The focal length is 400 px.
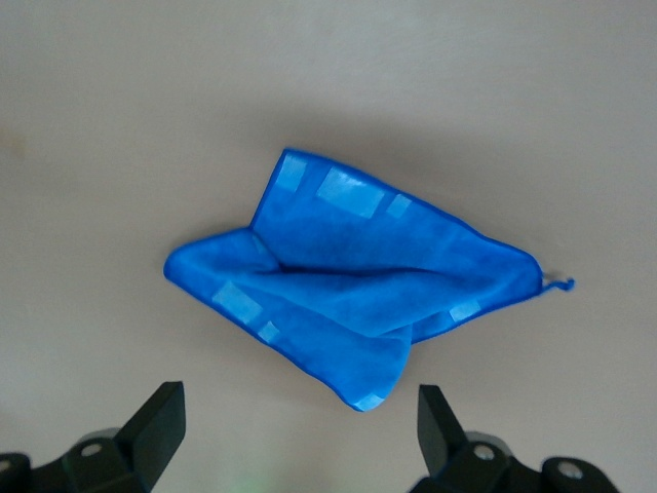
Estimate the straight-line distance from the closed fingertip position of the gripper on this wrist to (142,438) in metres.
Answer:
0.066

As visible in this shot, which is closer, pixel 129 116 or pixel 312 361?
pixel 129 116

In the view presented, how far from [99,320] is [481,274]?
1.367ft

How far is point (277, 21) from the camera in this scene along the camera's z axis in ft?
1.036

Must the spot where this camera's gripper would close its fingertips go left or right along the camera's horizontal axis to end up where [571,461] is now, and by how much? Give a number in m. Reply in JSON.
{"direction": "right", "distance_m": 0.071}

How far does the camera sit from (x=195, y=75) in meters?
0.336

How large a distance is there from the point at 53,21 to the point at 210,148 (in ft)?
0.523

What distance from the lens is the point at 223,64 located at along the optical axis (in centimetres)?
33.1

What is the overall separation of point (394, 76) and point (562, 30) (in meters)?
0.131

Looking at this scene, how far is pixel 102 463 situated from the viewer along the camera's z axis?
0.328ft

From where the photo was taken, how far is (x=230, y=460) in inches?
20.58

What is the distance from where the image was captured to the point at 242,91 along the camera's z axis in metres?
0.339

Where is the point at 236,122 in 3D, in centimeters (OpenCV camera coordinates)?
(-8.3, -11.1, 35.0)

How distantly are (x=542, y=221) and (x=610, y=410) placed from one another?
0.252 meters

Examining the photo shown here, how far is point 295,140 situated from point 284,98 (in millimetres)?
36

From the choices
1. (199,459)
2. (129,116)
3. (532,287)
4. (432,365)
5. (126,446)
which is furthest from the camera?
(199,459)

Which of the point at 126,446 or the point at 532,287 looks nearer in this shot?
the point at 126,446

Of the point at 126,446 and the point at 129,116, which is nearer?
the point at 126,446

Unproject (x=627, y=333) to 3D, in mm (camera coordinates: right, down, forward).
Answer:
(305, 87, 404)

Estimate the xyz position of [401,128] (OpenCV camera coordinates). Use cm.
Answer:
(6.1, -10.3, 34.1)

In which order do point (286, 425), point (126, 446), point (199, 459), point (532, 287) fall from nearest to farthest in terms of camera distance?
1. point (126, 446)
2. point (532, 287)
3. point (286, 425)
4. point (199, 459)

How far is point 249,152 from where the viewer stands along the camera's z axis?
359 mm

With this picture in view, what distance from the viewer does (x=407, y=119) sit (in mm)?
338

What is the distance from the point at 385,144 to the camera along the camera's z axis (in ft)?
1.141

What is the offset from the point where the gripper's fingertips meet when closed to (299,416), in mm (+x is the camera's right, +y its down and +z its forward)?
(-28, 145, 318)

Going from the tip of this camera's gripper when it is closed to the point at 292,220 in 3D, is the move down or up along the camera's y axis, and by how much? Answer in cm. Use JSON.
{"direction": "up", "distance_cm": 8.6}

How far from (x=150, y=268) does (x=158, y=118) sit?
155 mm
